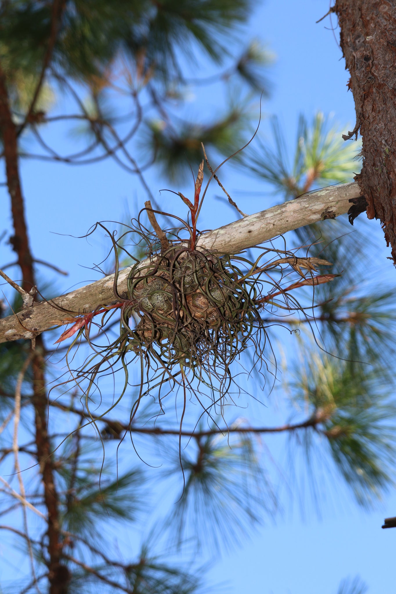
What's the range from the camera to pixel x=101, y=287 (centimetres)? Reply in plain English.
In this image, the depth of pixel x=101, y=287 is roughly 98.4cm.
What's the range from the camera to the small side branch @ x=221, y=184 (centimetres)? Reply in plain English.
In this image, the depth of the small side branch @ x=221, y=184 is roughly 93.8cm.
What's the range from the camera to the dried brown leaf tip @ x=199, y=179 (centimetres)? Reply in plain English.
In this image, the depth of the dried brown leaf tip @ x=199, y=179 is roughly 89.1cm.
